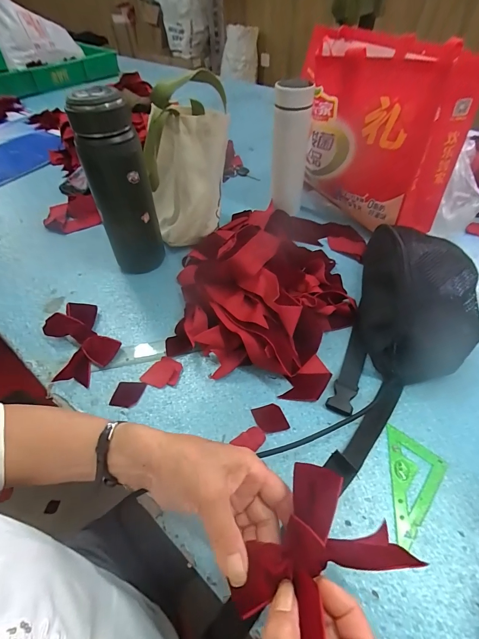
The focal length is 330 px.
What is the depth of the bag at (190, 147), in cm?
55.8
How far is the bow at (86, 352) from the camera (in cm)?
44.3
